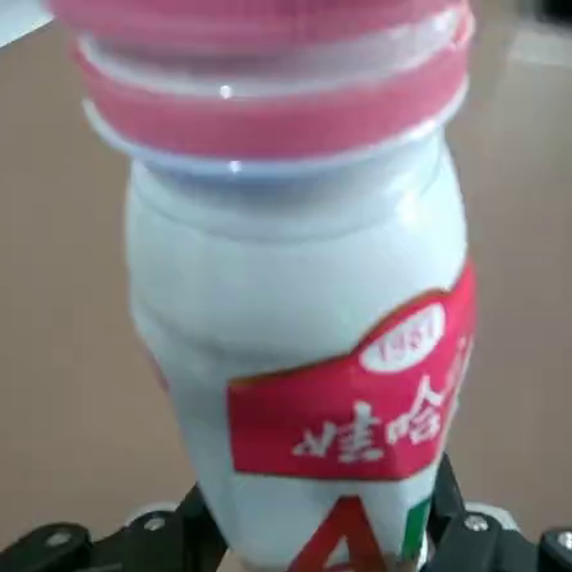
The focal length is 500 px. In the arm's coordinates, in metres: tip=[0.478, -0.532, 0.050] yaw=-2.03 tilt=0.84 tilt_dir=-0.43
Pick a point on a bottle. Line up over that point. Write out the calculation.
Bottle: pixel (296, 255)
Spot straight below the gripper: (346, 527)
Gap right in the picture ≈ 0.007 m, after correcting for the viewing angle (in raw pixels, the point is left of the landing spot)
Gap up in the picture ≈ -0.024 m, after correcting for the viewing angle (in raw pixels, the point is above the landing spot)
Picture right, in the arm's axes = (cos(yaw), sin(yaw)) = (cos(-2.03), sin(-2.03)) = (-0.443, -0.896)
Picture up, in the arm's axes = (-sin(yaw), cos(yaw)) = (0.896, -0.443)
Move = gap right * picture right + gap up * picture up = 0.007 * (-0.443, -0.896) + (-0.024) * (0.896, -0.443) = (-0.025, 0.004) m
Goal = tip + move = (0.478, -0.532) + (-0.025, 0.004) = (0.453, -0.528) m
Distance to move = sqrt((-0.025)^2 + 0.004^2) = 0.025 m
Lined up already (within 0.02 m)? 0.025 >= 0.02, so no
